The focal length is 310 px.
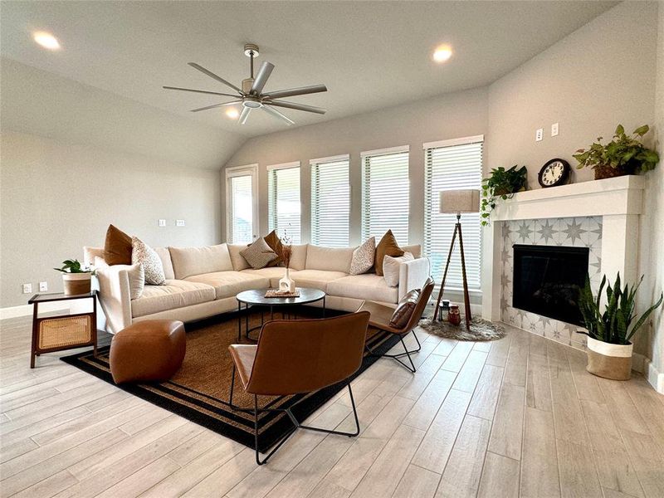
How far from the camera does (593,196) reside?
2.74m

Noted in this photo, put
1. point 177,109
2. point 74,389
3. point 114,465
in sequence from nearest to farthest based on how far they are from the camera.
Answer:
point 114,465, point 74,389, point 177,109

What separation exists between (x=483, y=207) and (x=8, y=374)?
4884 millimetres

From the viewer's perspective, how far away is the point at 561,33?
3.00 meters

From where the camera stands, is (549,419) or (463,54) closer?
(549,419)

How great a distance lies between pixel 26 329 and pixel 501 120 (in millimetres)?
6097

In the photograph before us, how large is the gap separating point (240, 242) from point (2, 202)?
3576 millimetres

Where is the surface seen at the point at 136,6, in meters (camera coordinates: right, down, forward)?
(-1.60, -1.99, 2.58)

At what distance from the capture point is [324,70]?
12.0 ft

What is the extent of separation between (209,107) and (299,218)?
112 inches

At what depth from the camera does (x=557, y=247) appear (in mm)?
3266

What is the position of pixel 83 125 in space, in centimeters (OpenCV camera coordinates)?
(-351, -174, 445)

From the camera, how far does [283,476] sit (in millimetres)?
1464

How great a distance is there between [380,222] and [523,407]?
3.32m

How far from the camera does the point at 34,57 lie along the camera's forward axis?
132 inches

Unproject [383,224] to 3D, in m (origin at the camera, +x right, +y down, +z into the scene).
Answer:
(0.81, -0.38, 4.95)

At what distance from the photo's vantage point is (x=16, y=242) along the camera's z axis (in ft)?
13.4

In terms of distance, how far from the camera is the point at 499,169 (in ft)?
11.9

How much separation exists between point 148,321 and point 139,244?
139 cm

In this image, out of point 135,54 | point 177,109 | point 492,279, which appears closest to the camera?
point 135,54

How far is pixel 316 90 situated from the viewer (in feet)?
9.43

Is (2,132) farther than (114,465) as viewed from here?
Yes

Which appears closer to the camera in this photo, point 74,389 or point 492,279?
point 74,389
